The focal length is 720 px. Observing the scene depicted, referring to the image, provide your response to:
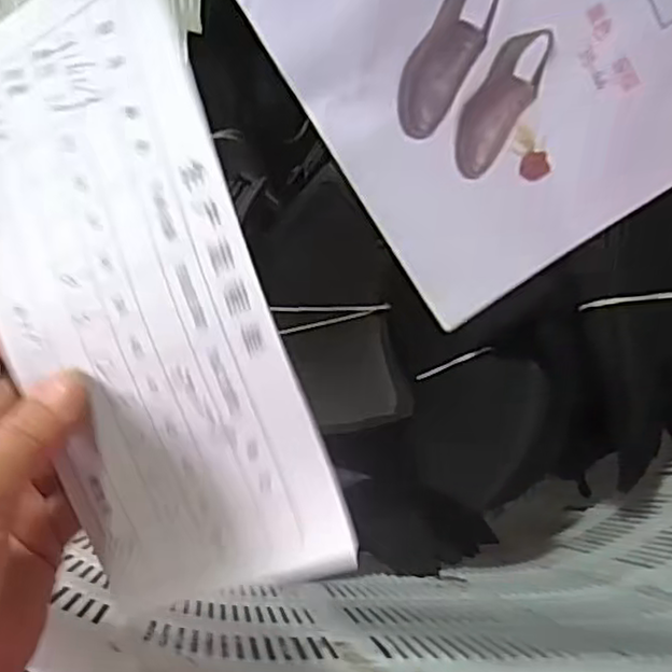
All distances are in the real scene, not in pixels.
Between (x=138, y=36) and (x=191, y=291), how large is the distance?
0.080 metres

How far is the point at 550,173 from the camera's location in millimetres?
253

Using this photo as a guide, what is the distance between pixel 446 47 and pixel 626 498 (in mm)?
436

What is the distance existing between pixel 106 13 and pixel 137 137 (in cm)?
4.0

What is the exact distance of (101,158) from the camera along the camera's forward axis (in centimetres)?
24.2

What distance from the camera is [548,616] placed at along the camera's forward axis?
0.389m

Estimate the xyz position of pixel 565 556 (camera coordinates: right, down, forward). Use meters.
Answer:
(0.157, 0.162, 0.526)

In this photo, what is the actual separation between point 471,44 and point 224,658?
235 mm

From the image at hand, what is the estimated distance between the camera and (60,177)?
0.802ft

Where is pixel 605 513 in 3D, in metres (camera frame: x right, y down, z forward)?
(0.198, 0.143, 0.581)

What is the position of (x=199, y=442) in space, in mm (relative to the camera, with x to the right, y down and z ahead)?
(-47, 37, 234)

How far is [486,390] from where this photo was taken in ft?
1.637

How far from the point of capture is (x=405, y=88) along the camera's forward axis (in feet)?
0.817

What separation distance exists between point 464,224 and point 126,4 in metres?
0.126

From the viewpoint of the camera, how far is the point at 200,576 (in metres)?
0.237

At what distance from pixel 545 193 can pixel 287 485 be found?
0.120 meters

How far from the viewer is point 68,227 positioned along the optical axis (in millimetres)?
241

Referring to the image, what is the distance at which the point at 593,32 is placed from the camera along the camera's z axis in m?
0.242
